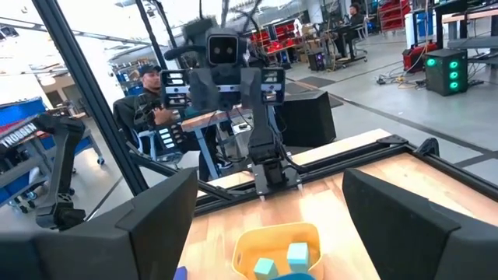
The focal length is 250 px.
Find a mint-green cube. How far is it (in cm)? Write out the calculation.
Position in the image: (298, 253)
Opposite edges: (287, 257), (308, 257)
Size in pixels = 308 - 287 = 21 px
Actual size ~ 3.3 cm
Depth = focal length * actual size / size in pixels = 250 * 3.3 / 21 = 39.3 cm
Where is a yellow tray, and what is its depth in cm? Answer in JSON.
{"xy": [263, 242], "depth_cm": 47.7}
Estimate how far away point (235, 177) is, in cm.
83.1
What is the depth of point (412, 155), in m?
0.652
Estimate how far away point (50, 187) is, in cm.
66.5
